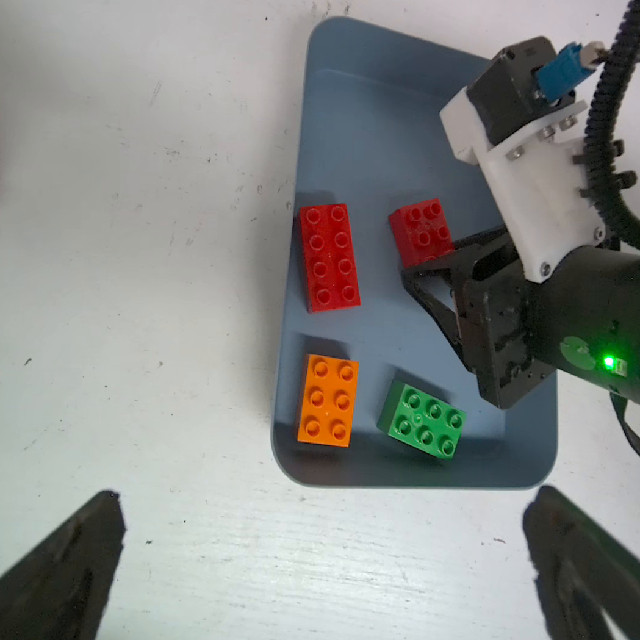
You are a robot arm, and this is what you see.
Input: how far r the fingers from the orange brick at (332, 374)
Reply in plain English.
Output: The fingertips are 15.5 cm from the orange brick at (332, 374).
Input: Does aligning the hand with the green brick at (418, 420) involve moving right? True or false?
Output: true
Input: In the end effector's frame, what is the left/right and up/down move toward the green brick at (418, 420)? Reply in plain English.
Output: The in-plane displacement from the gripper axis to the green brick at (418, 420) amounts to 5.7 cm right and 10.6 cm down.
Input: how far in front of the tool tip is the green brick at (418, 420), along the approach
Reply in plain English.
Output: Around 13.1 cm to go.
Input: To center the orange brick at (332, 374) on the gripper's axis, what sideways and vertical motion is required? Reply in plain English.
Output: The sideways and vertical offset from the gripper's axis to the orange brick at (332, 374) is 0.3 cm right and 7.5 cm down.
